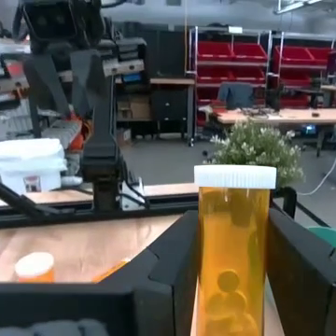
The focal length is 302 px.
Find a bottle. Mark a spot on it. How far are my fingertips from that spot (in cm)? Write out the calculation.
Where the fingertips would meet: pixel (227, 220), depth ≈ 10.9 cm
Bottle: pixel (232, 252), depth ≈ 8.8 cm
Forward = object depth - fingertip depth = 8.8 - 10.9 = -2.1 cm
Right of the fingertips ≈ -0.1 cm
Down from the fingertips ≈ 0.6 cm
Distance = √(forward² + right² + down²) = √((-2.1)² + (-0.1)² + 0.6²) = 2.2 cm
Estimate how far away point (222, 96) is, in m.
3.563
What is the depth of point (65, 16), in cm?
30.4
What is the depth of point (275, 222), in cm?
9.2
